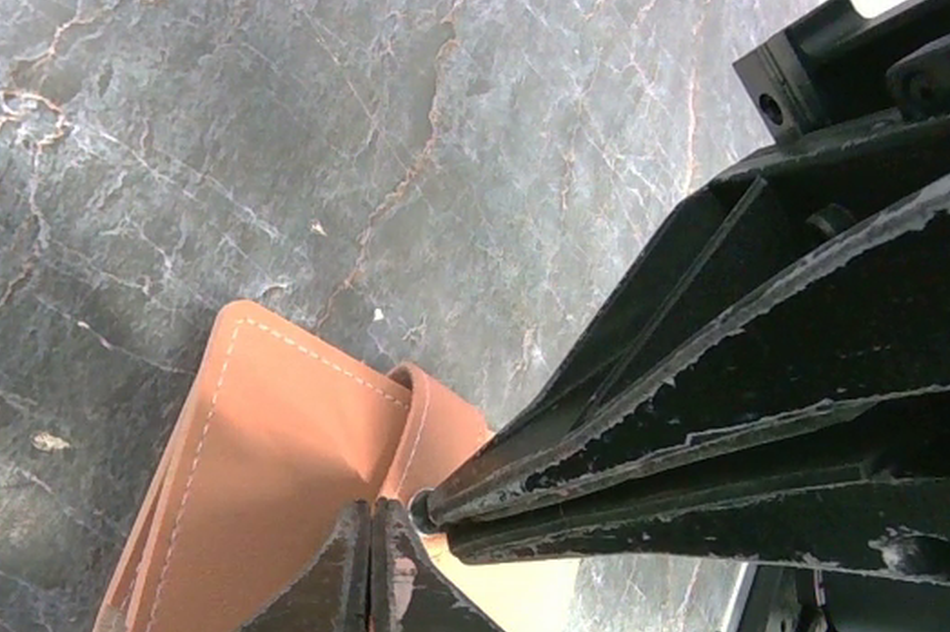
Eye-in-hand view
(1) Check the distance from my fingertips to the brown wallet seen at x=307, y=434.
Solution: About 0.8 inches
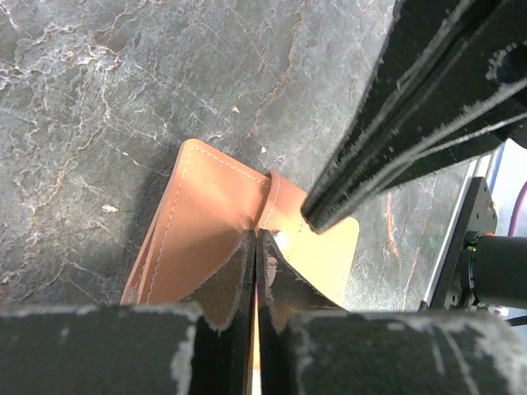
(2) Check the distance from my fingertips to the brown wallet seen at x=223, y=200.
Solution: About 0.8 inches
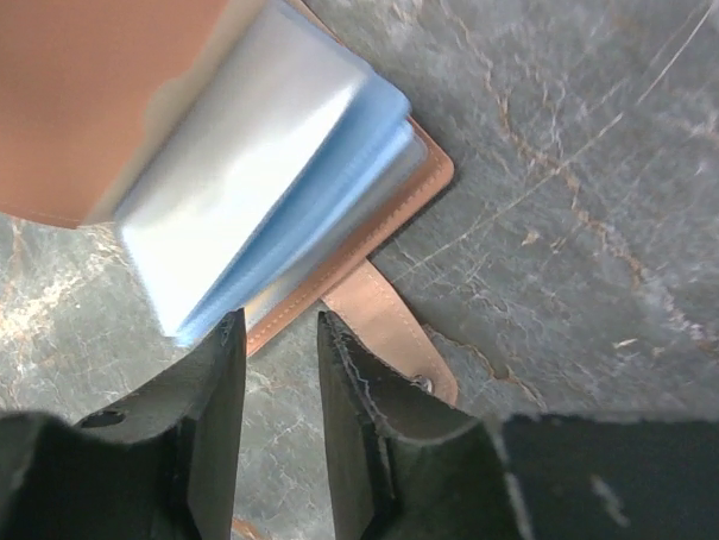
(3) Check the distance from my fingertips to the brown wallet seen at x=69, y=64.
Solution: About 3.4 inches
